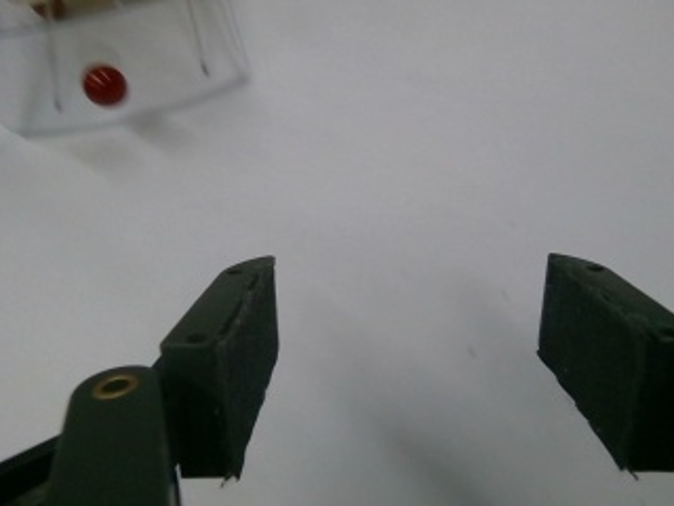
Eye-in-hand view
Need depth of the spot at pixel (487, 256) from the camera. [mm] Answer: Estimated at 185 mm.
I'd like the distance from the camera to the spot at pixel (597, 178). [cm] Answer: 19.9 cm or so.
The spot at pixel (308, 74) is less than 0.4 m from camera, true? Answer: yes
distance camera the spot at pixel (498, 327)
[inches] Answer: Close to 6.6 in.
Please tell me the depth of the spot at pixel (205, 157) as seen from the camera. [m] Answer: The depth is 0.232 m.
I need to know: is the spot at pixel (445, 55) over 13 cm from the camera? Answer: yes
